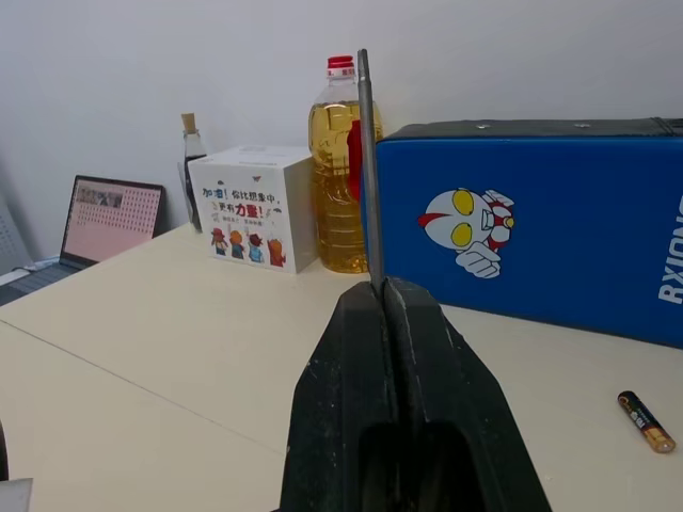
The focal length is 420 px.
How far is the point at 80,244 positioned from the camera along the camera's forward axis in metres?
1.018

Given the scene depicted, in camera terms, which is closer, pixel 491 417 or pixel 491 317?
pixel 491 417

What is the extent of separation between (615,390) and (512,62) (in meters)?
0.352

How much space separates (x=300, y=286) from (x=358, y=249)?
88 mm

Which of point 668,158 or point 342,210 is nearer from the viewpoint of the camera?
point 668,158

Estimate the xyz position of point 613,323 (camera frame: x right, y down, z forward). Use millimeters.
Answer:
(259, 64, 393)

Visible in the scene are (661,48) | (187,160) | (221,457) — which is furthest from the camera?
(187,160)

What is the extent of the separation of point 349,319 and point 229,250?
22.21 inches

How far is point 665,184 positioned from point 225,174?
470mm

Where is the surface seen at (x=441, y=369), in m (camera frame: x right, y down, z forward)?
(0.016, 0.018, 0.065)

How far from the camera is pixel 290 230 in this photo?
1.798 ft

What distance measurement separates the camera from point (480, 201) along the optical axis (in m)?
0.404

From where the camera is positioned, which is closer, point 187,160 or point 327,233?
point 327,233

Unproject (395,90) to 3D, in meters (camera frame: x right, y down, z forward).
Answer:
(0.075, -0.213, 0.540)

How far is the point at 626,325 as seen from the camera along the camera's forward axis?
0.388 metres

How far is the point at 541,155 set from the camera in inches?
14.30

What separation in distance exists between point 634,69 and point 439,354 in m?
0.492

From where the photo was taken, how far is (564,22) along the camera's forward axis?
1.423 feet

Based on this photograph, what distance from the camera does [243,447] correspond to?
32.3 cm

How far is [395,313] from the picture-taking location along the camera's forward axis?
0.081m

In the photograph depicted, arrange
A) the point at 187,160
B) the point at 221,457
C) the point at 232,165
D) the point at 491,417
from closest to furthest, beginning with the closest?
the point at 491,417, the point at 221,457, the point at 232,165, the point at 187,160

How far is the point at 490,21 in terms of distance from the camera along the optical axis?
1.523ft

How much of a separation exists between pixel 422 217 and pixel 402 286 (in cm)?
36.4
